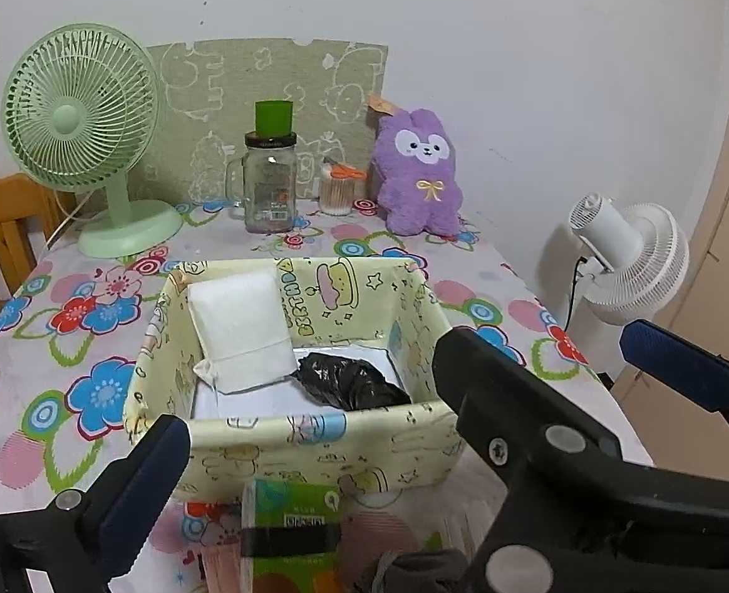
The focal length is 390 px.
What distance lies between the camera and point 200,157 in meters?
0.576

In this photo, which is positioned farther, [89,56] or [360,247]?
[360,247]

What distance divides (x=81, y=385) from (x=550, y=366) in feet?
1.506

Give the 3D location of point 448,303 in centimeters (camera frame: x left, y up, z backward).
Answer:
(-9.7, -0.7, -43.9)

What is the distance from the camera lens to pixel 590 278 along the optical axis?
708 mm

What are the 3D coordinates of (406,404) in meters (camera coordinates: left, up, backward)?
(-0.029, -0.073, -0.257)

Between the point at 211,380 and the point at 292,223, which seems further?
the point at 292,223

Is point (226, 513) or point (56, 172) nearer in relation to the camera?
point (226, 513)

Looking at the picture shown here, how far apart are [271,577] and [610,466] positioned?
7.28 inches

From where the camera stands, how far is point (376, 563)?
6.88 inches

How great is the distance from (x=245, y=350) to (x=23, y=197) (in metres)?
0.600

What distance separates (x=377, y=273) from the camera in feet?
1.008

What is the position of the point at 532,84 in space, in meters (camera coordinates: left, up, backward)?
(-0.325, 0.406, -0.608)

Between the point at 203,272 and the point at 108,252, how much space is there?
0.287 meters

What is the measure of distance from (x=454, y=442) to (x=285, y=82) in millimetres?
566

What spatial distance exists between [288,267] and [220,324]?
0.067 meters

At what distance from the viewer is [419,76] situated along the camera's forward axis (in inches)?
22.57

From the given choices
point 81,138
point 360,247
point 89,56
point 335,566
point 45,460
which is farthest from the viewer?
point 360,247

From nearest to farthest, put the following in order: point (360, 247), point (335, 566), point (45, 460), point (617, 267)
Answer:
point (335, 566) → point (45, 460) → point (360, 247) → point (617, 267)

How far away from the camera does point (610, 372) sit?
1272mm

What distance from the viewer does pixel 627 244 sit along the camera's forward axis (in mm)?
632

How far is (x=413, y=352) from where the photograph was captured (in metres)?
0.289

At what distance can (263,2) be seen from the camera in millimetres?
451
